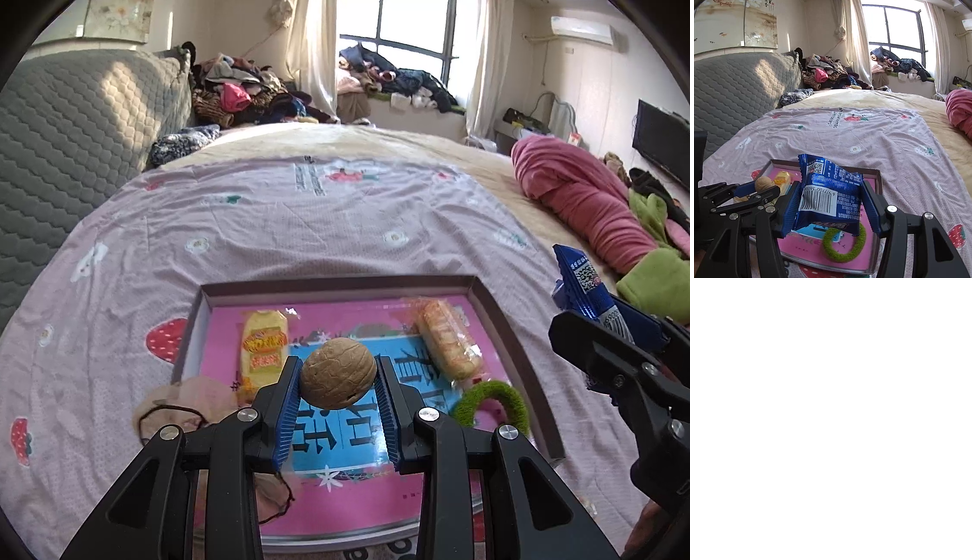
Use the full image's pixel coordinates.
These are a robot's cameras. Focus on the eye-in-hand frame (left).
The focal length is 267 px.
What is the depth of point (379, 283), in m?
0.271
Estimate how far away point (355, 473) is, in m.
0.159
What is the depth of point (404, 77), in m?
1.913
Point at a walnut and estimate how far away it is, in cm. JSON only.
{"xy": [337, 373], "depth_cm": 10.1}
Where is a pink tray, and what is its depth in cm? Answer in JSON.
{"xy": [495, 320], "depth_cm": 24.9}
